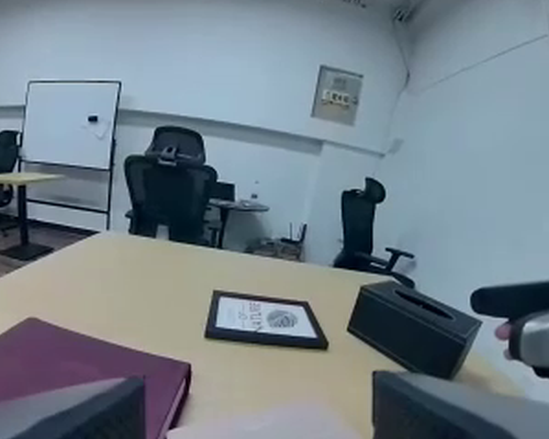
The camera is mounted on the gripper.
the surface at (311, 114) depth value (m): 2.69
the surface at (239, 63) observed depth (m): 2.57
depth of the surface at (76, 85) (m): 2.33
the surface at (408, 157) z-depth (m): 2.44
distance from the surface at (76, 85) to the surface at (133, 133) (m): 0.79
